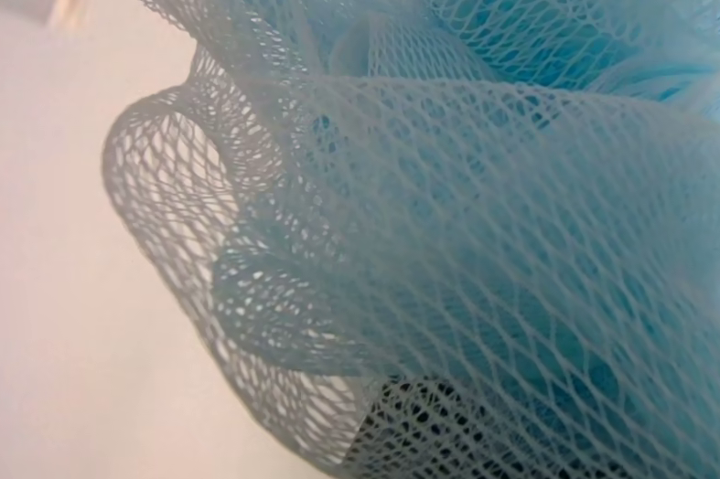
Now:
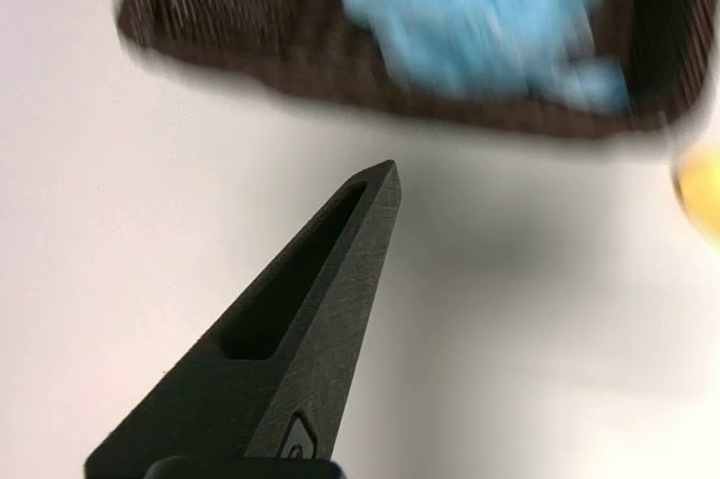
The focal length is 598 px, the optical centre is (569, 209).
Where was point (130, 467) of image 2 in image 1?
on the gripper
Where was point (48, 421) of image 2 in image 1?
[170, 458]
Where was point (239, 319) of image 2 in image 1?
on the gripper
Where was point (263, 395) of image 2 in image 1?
on the gripper
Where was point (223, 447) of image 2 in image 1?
on the gripper
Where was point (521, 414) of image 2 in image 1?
out of view
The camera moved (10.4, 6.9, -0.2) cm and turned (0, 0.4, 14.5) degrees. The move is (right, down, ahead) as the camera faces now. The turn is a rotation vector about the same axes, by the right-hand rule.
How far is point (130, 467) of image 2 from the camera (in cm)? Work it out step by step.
Same point in image 1: it moves with the camera, so can't triangulate
Depth ≈ 6.3 cm
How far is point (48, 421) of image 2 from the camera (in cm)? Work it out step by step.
Same point in image 1: (170, 458)
Lens distortion: small
Without the rotation = (170, 458) rotated by (0, -0.4, -14.5) degrees = (240, 552)
Parallax in x = 240 − 48 = 192 px
Pixels from centre = 240 − 569 = -329 px
Depth = (focal length × move right − pixels from centre × move ahead) ÷ parallax = (598 × 10.4 − (-329) × (-0.2)) ÷ 192 = (6219.2 − 65.8) ÷ 192 = 6153.4 ÷ 192 = 32.0 cm
